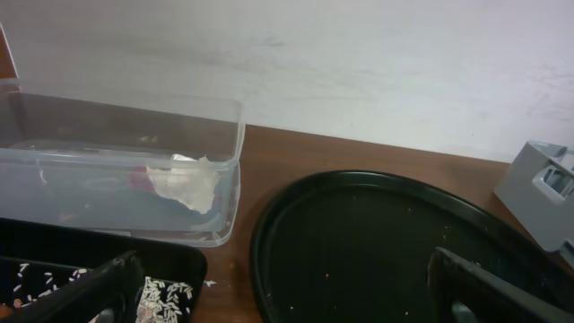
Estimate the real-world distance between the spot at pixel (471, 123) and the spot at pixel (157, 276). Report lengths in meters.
0.647 meters.
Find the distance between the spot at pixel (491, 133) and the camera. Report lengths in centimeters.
62.5 centimeters.
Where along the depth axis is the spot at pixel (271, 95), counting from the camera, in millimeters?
602 millimeters.
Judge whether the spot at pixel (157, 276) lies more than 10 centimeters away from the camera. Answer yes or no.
Yes.
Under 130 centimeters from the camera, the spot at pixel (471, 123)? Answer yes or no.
Yes.
